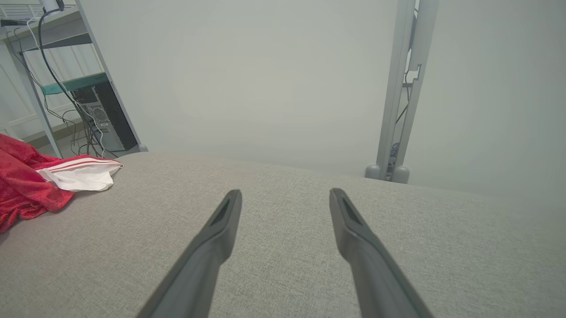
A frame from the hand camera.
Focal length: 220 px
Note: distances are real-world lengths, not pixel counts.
Operator: Can you estimate how far point <472, 135> is from point <496, 175>?
Robot: About 12.7 cm.
Operator: How far would I have to move to get from point <520, 106> to point <126, 251> in a straight line?
Robot: About 74.9 cm.
Operator: What's farther from the viewpoint: point <56, 128> or point <126, 251>?
Robot: Point <56, 128>.
Operator: Please compare point <112, 216> and point <252, 107> and say which is nearer to the camera.
Robot: Point <112, 216>.
